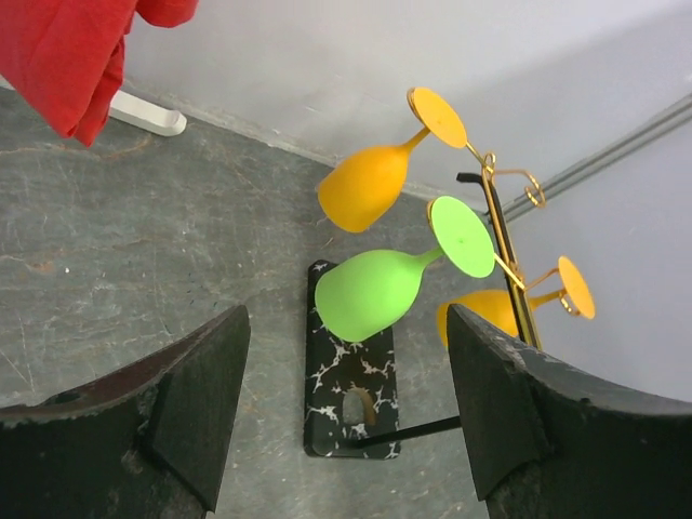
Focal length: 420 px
Give me the depth of the surface at (468, 357). 11.9 cm
Judging by depth only, is the surface at (2, 282) nearer to the viewer than the surface at (124, 277)? Yes
Now determine: the surface at (582, 345) or the surface at (469, 21), which is farther from the camera? The surface at (582, 345)
Tell me if the surface at (451, 456) is nearer to the camera than 27 cm. No
The surface at (63, 225) closer than 95 cm to the lens? Yes
What's the length of the vector from the surface at (124, 277) to the surface at (451, 456)? 51.4 cm
